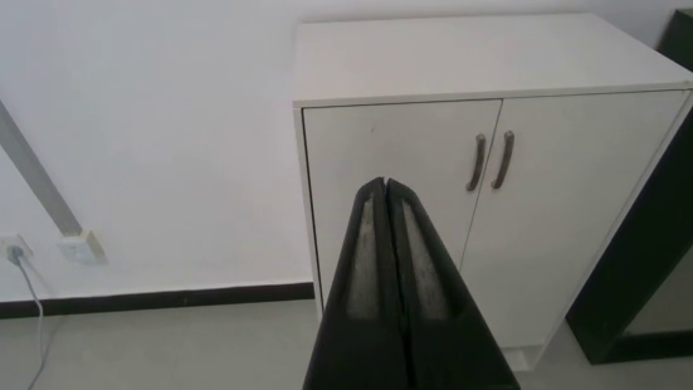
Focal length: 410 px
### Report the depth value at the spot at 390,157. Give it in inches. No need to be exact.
22 inches

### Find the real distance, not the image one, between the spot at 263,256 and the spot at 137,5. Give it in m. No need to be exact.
0.65 meters

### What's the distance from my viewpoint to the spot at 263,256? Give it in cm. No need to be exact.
112 centimeters

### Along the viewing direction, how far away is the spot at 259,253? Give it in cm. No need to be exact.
112 centimeters

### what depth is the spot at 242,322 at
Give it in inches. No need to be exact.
47 inches

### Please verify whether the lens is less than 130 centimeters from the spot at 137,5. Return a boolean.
true

